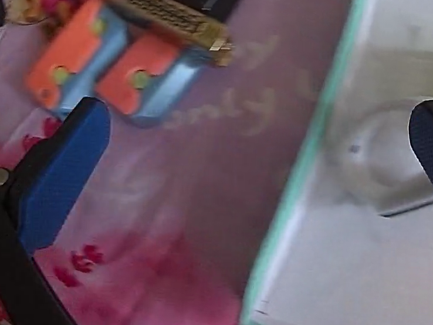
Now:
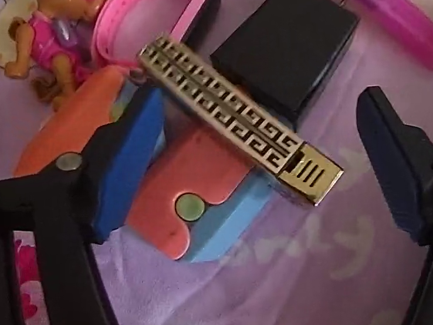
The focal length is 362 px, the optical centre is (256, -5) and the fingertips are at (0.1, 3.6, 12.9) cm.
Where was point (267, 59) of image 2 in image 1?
out of view
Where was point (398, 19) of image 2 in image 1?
out of view
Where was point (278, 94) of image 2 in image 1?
out of view
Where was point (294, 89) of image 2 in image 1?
out of view
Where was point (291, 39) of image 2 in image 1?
out of view
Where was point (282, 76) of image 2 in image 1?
out of view
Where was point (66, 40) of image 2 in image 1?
out of view
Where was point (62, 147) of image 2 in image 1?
[60, 59]
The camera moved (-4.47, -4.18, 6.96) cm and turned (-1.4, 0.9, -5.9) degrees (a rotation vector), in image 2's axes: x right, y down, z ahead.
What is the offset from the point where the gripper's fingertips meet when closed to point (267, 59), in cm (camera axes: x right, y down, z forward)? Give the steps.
Match in image 1: out of view, so can't triangulate
Estimated depth ≈ 13.3 cm
Right of the camera = (x - centre x) · depth / focal length = (267 - 256) · 13.3 / 362 = 0.4 cm
Down from the camera = (y - centre y) · depth / focal length = (59 - (-5)) · 13.3 / 362 = 2.4 cm
Offset = (right, down, depth) - fingertips = (0.4, 2.4, 13.3) - (0.1, 3.6, 12.9) = (0.3, -1.2, 0.4) cm
Between the fingers? maybe
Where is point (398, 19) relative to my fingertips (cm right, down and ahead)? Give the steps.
Match in image 1: out of view, so can't triangulate
Estimated depth ≈ 15.5 cm
Right of the camera ≈ 6.4 cm
Down from the camera ≈ 1.1 cm
Offset = (right, down, depth) - fingertips = (6.4, 1.1, 15.5) - (0.1, 3.6, 12.9) = (6.3, -2.5, 2.6) cm
Between the fingers? no
